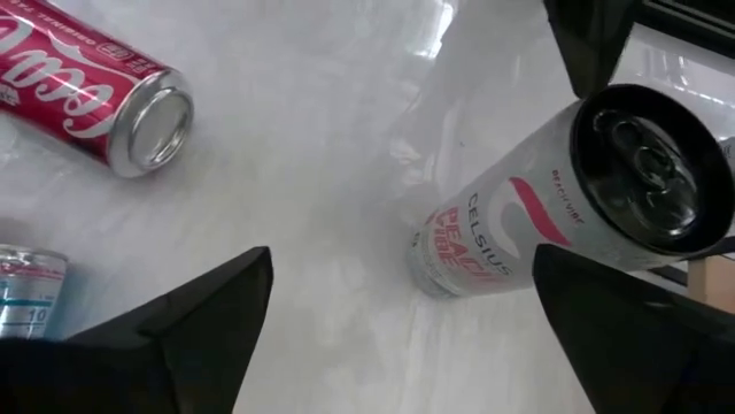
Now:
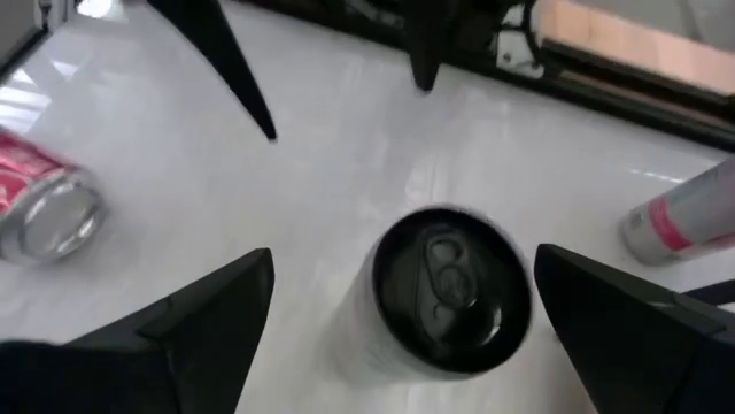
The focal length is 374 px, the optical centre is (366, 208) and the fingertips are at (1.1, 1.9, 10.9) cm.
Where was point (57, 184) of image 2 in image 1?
[159, 87]
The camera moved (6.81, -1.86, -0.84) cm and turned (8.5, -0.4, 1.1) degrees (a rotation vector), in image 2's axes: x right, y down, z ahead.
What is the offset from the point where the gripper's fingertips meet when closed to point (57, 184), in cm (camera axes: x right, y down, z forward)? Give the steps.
In image 1: (159, 87)
Lens distortion: small
Corrected for the turn = (159, 87) rotated by (-8.5, 0.4, -1.1) degrees = (168, 150)
Shift in x = 168 - 57 = 111 px
Pixels from centre = 168 - 366 = -198 px
Depth = (focal length × move right - pixels from centre × move ahead) / shift = (374 × 6.81 - (-198) × (-0.84)) / 111 = (2546.94 - 166.32) / 111 = 2380.62 / 111 = 21.4 cm
Right of the camera = (x - centre x) × depth / focal length = (57 - 366) × 21.4 / 374 = -17.7 cm
Down from the camera = (y - centre y) × depth / focal length = (184 - 208) × 21.4 / 374 = -1.4 cm
Offset = (right, down, depth) - fingertips = (-17.7, -1.4, 21.4) - (1.1, 1.9, 10.9) = (-18.8, -3.3, 10.5) cm
Between the fingers? no
